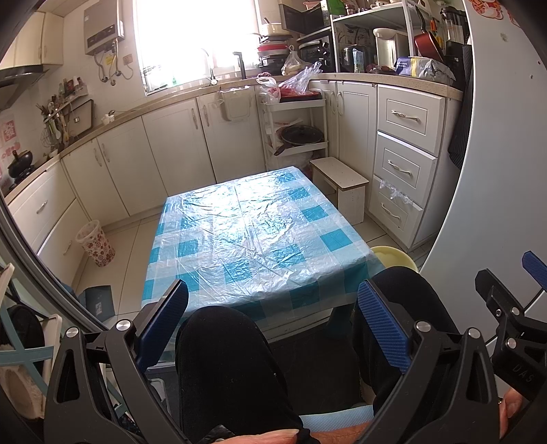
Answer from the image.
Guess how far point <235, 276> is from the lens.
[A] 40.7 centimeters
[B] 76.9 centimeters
[A]
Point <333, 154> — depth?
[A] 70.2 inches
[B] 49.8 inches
[B]
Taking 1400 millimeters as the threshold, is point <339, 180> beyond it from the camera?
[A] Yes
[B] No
[B]
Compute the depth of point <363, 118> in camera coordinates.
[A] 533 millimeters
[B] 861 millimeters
[B]
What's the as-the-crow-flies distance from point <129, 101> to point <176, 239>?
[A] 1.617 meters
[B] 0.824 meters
[A]
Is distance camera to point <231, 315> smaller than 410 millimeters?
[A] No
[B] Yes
[B]
